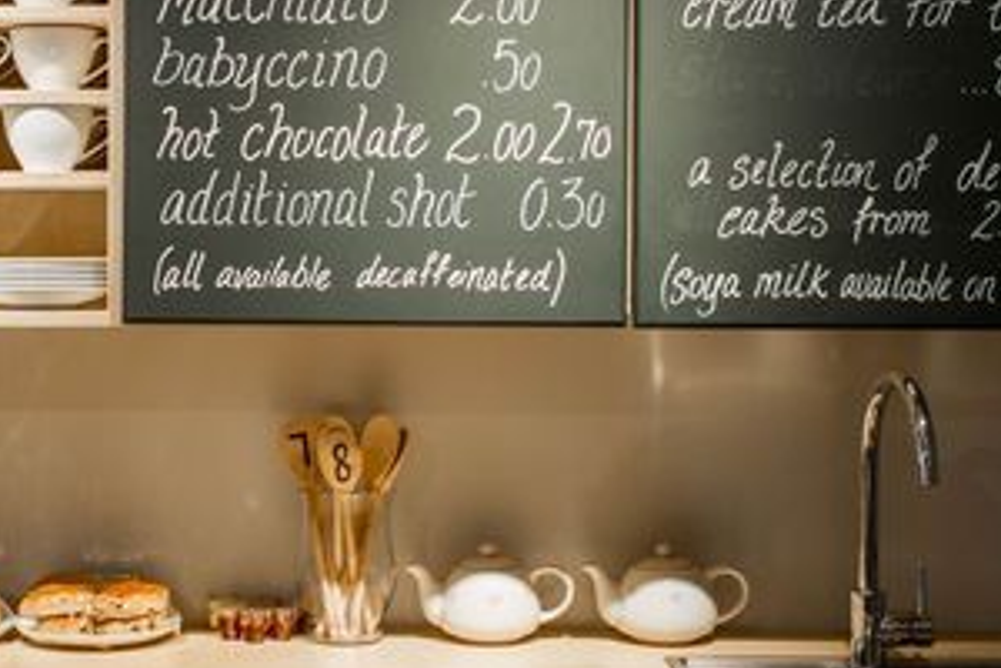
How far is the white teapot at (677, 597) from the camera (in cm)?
286.1
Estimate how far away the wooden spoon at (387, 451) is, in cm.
288.9
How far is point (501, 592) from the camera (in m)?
2.85
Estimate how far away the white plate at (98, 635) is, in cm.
280.9
